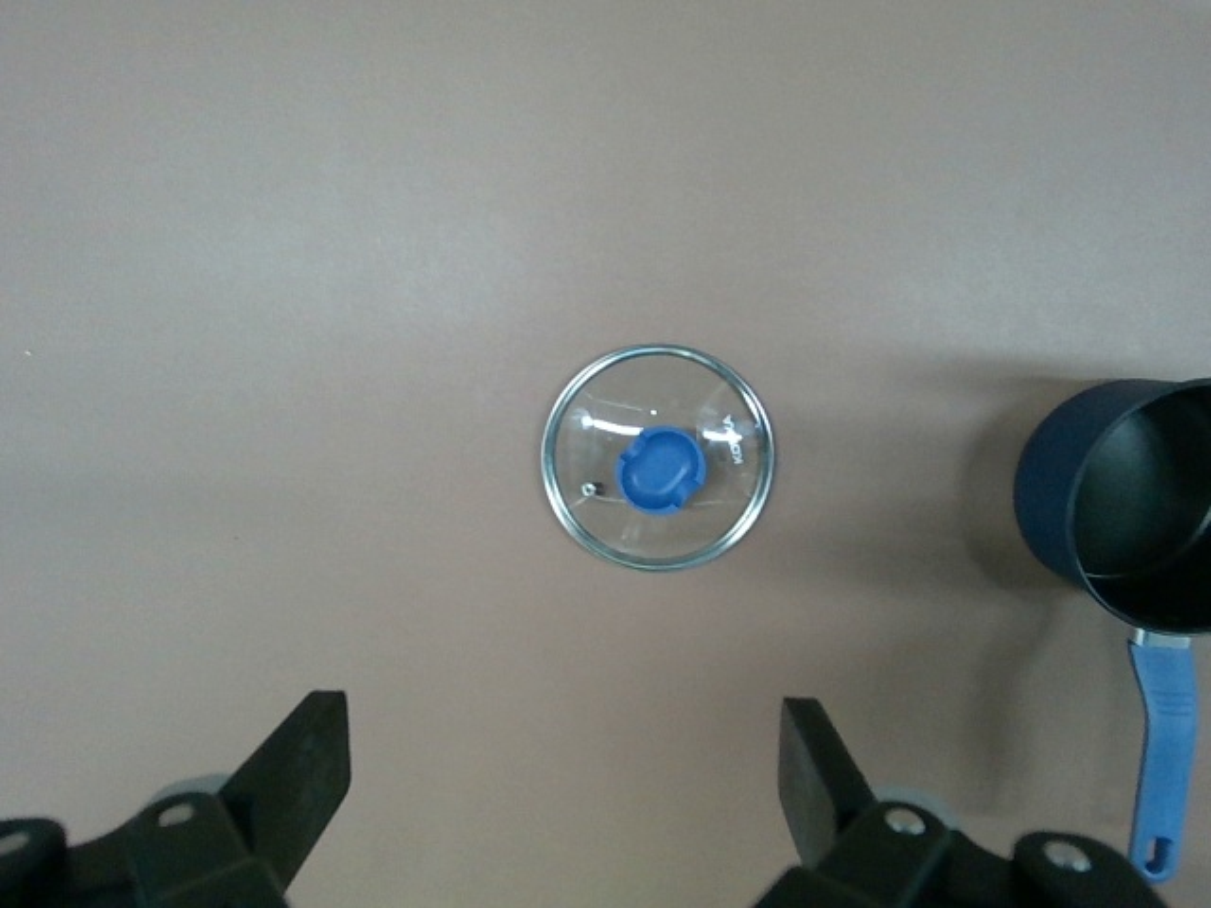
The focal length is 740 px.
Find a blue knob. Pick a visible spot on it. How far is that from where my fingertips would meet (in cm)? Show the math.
Where the fingertips would meet: pixel (565, 739), depth ≈ 16.4 cm
Blue knob: pixel (663, 468), depth ≈ 50.0 cm
Ahead = object depth − fingertip depth = 50.0 − 16.4 = 33.6 cm
Right of the fingertips ≈ 4.5 cm
Down from the fingertips ≈ -5.8 cm
Distance = √(ahead² + right² + down²) = √(33.6² + 4.5² + (-5.8)²) = 34.4 cm
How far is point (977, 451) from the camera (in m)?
0.546
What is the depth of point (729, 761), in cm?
59.2
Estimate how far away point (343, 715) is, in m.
0.153
